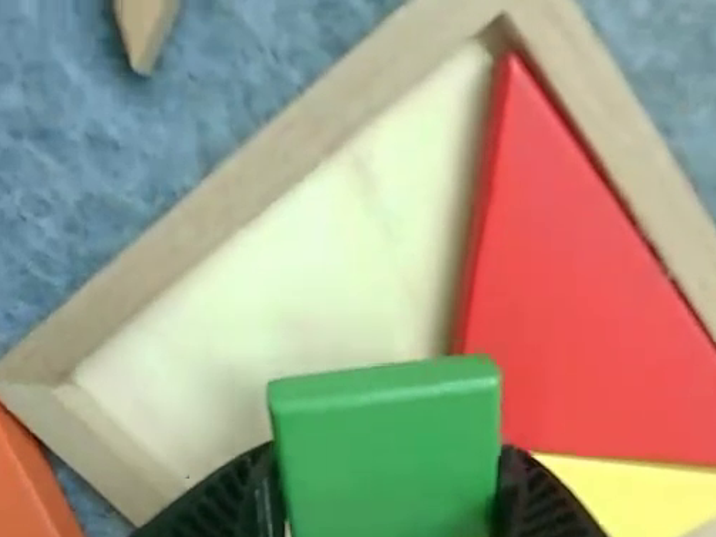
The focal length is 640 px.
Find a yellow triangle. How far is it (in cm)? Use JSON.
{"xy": [611, 504], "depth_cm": 12.5}
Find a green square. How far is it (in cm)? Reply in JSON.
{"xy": [383, 449], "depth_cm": 10.0}
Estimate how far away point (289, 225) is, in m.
0.114
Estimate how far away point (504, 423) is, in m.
0.119
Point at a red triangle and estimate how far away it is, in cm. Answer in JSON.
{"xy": [582, 343], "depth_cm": 11.3}
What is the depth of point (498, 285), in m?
0.110
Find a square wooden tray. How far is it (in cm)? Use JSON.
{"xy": [228, 187], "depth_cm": 10.6}
